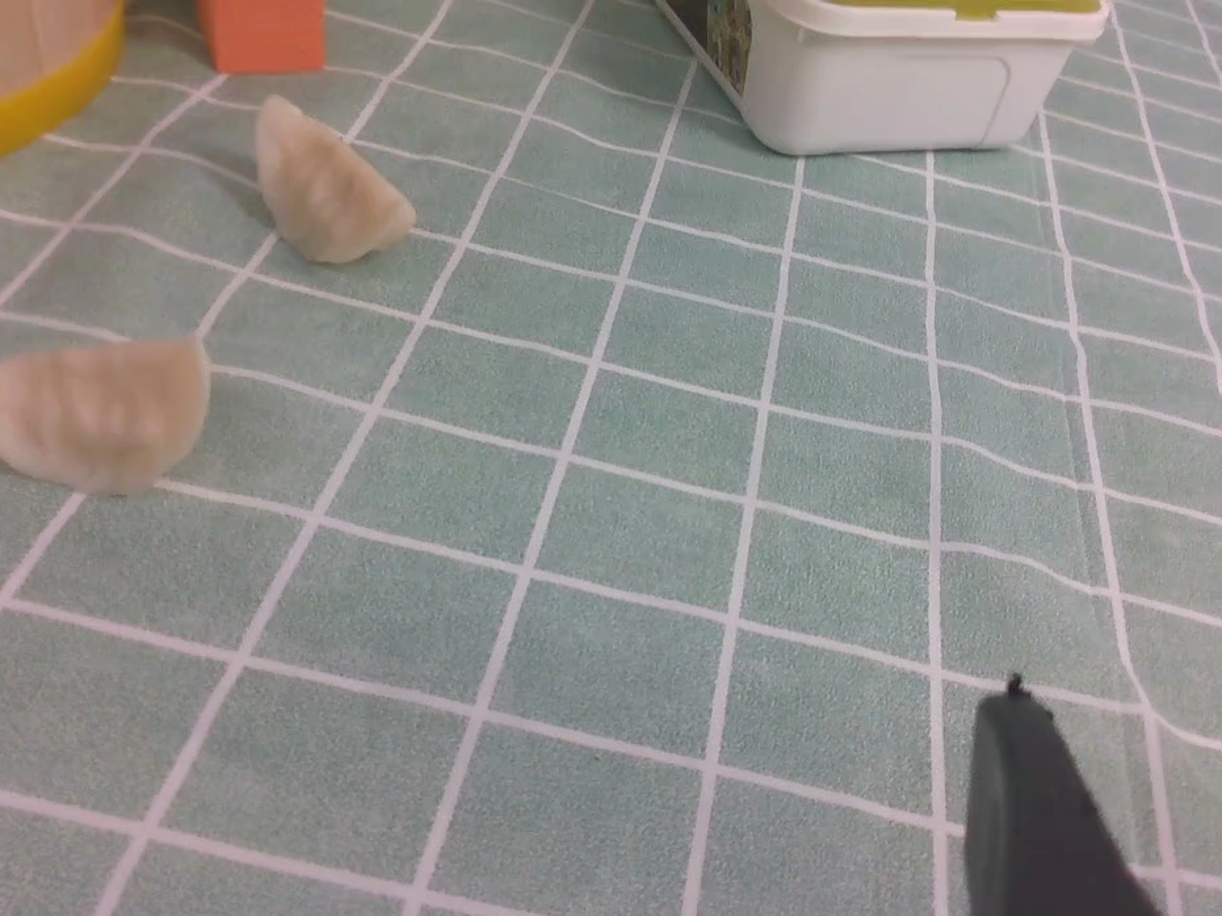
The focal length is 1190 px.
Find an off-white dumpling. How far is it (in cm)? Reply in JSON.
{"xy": [85, 415], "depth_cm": 25.8}
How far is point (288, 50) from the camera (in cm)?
40.4
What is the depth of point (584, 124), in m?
0.425
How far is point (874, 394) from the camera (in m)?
0.344
